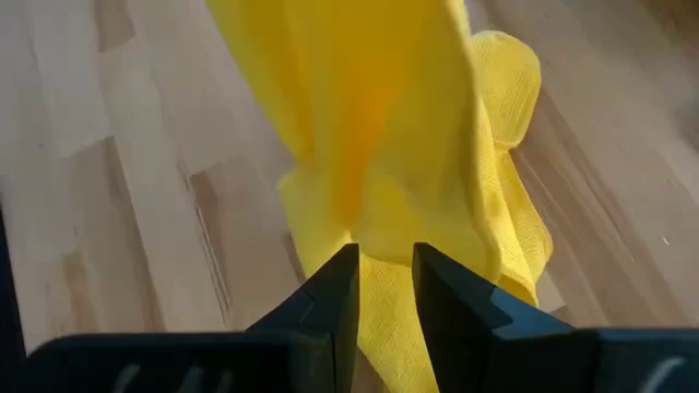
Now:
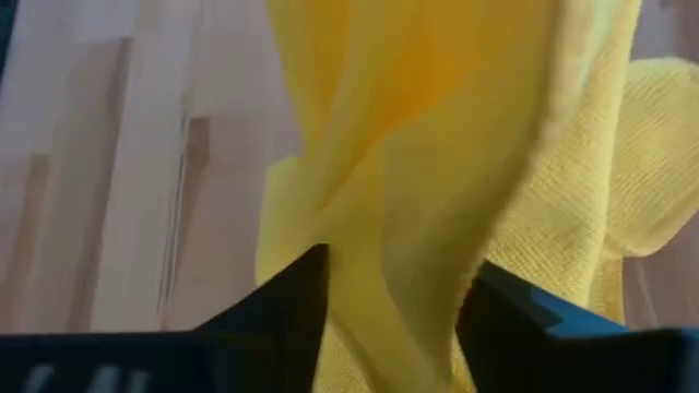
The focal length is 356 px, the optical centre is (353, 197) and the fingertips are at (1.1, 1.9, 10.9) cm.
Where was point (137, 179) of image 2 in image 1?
[165, 237]
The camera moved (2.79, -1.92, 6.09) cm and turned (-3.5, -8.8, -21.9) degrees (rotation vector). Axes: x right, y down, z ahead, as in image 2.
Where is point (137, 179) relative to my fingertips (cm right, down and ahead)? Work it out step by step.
In image 1: (165, 237)
Lens distortion: small
Corrected for the turn = (165, 237) rotated by (3.5, 8.8, 21.9) degrees = (232, 155)
Shift in x = 232 - 137 = 95 px
Pixels from centre = 232 - 353 = -121 px
Depth = (focal length × move right - pixels from centre × move ahead) / shift = (356 × 2.79 - (-121) × 6.09) / 95 = (993.24 - (-736.89)) / 95 = 1730.13 / 95 = 18.2 cm
Right of the camera ≈ -11.2 cm
Down from the camera ≈ -0.9 cm
From the fingertips = (right, down, depth) - fingertips = (-11.2, -0.9, 18.2) - (1.1, 1.9, 10.9) = (-12.3, -2.8, 7.3) cm
Between the fingers? no
